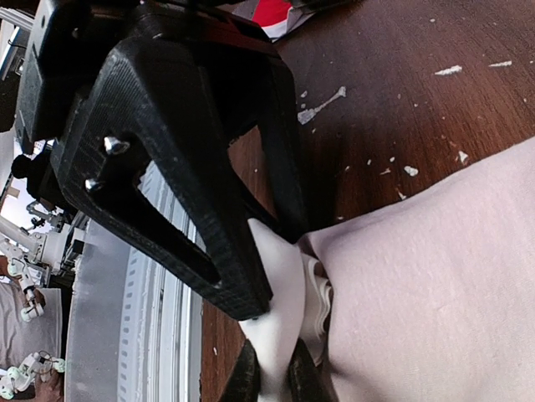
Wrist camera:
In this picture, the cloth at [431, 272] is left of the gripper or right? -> right
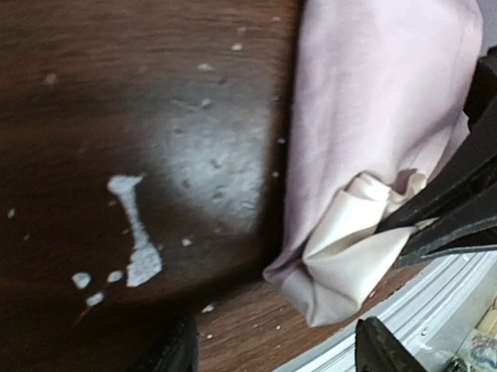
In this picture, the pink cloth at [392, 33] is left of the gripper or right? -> right
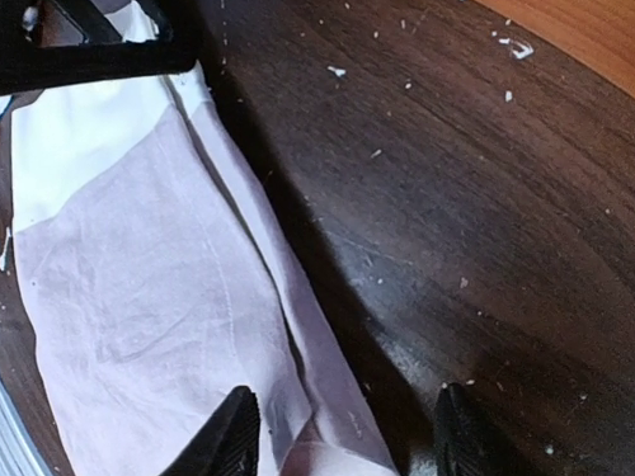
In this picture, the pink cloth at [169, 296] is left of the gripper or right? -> left
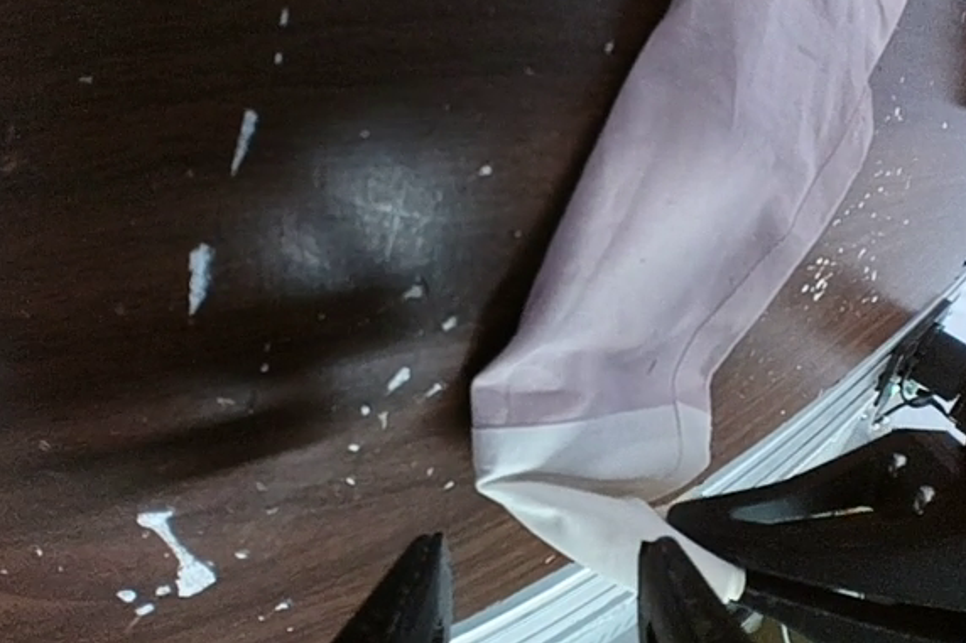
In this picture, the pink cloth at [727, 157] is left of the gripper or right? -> right
